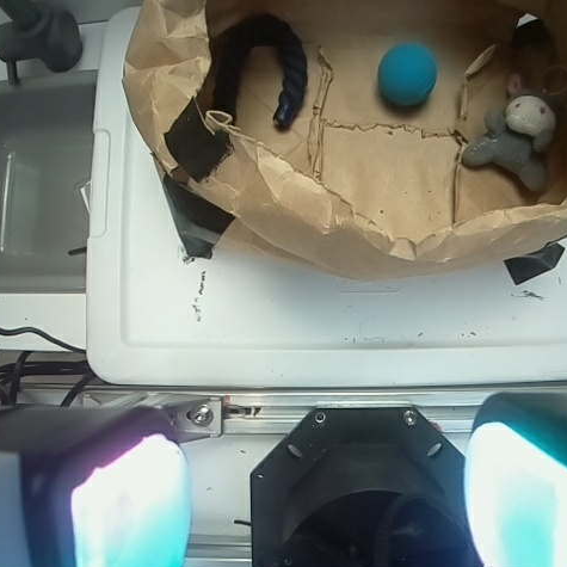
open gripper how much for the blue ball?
Around 1.5 in across.
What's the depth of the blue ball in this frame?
The depth is 10.0 in.
